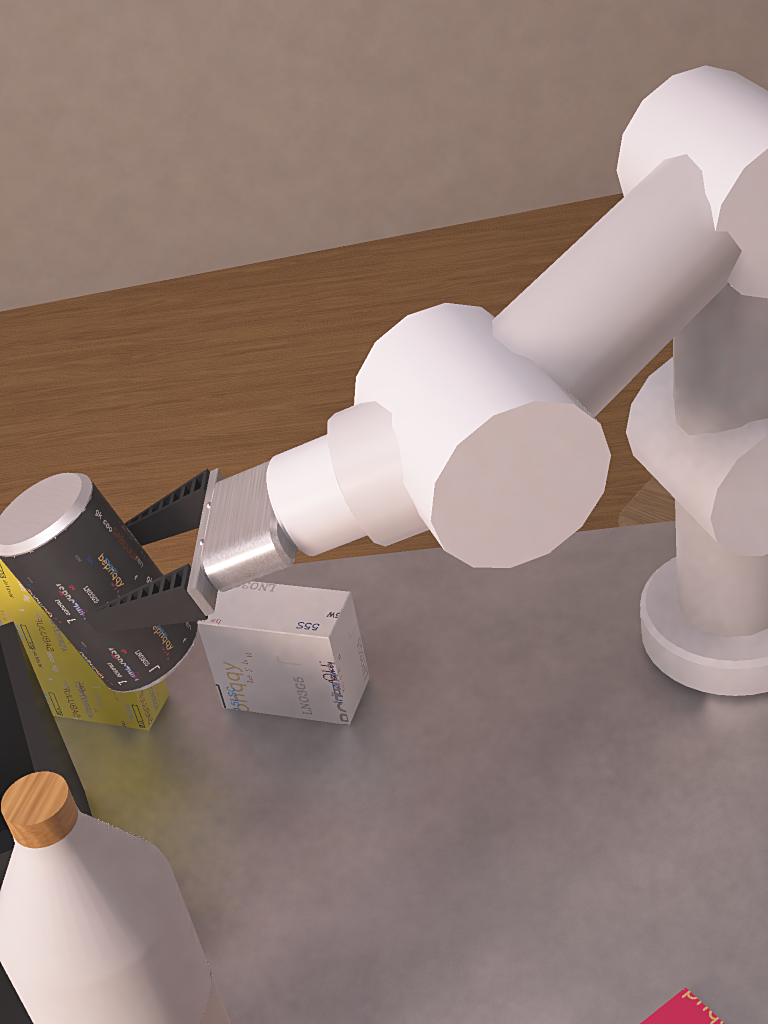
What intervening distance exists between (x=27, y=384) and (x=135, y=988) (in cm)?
255.1

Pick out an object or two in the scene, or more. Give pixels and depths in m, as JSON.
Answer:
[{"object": "can", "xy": [88, 574], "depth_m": 0.805}]

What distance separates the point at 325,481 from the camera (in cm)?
77.2

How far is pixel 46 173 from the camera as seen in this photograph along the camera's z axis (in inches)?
124.55

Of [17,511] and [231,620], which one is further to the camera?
[231,620]

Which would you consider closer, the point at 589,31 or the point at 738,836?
the point at 738,836

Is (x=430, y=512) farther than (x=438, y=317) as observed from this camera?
No

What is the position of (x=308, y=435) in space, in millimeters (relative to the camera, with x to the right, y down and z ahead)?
(-144, -146, 2800)

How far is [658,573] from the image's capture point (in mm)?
1098

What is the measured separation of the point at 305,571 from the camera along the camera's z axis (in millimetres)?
1212

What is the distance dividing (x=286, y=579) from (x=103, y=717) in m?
0.195

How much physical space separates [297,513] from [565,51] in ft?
8.501

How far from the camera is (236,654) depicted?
105.7 centimetres

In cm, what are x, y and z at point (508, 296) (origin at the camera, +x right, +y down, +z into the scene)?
(26.2, -45.4, 308.4)

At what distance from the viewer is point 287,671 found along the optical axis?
1052mm

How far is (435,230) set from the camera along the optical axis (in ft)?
10.993

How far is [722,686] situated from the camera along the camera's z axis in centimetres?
103.1

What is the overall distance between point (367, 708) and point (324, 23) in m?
2.273
